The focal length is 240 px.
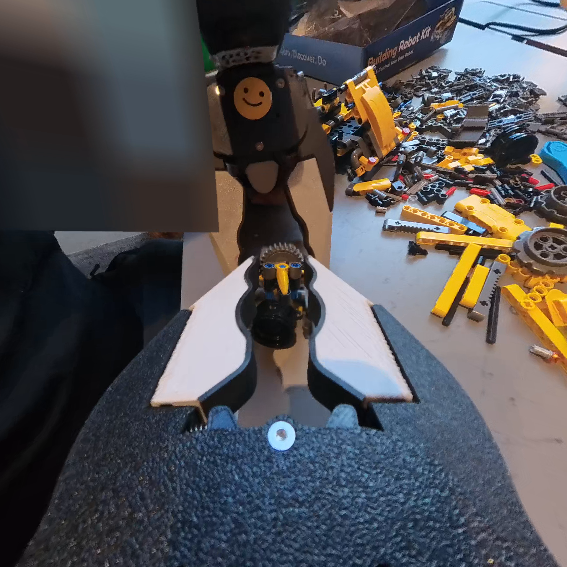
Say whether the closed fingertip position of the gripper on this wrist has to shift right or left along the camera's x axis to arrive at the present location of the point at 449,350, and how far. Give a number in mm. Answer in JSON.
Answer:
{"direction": "right", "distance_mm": 113}

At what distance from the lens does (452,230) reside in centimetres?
20.9

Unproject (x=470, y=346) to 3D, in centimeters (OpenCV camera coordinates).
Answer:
(12.7, 4.2, 16.1)

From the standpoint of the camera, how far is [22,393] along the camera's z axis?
179mm

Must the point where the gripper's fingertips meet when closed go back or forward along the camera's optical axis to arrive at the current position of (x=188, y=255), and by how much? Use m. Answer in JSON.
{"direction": "forward", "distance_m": 0.094}

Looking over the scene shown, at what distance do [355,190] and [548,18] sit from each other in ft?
1.936

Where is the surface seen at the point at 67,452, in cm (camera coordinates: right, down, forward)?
(-18.4, 14.4, 20.3)

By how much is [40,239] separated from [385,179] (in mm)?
352

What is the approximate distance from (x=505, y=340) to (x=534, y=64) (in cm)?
47.1

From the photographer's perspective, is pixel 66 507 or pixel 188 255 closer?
pixel 66 507

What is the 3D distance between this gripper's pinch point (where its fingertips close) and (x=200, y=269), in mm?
114

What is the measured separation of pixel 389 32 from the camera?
36.8cm

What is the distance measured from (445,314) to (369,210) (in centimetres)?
12.6

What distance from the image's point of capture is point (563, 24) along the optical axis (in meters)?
0.413

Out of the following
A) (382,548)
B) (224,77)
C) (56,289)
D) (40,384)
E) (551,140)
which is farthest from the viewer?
(551,140)

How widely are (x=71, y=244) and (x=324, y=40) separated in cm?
167.0

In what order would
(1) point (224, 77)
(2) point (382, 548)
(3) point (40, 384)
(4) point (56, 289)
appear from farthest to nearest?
(4) point (56, 289)
(3) point (40, 384)
(1) point (224, 77)
(2) point (382, 548)

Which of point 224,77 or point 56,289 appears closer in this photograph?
point 224,77

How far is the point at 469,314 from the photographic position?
0.552ft

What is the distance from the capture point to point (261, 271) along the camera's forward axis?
0.148 meters

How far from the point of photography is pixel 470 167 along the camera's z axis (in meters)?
0.245

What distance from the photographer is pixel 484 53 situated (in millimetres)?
399

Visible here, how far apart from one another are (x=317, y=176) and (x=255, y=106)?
6.2 cm

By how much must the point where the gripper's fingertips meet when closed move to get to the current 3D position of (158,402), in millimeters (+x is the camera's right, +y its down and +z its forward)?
(-32, 45, -91)

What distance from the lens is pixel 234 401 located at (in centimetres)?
7.0

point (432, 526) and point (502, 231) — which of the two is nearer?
point (432, 526)

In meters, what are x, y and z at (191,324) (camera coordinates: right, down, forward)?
(-0.033, 0.015, 0.086)
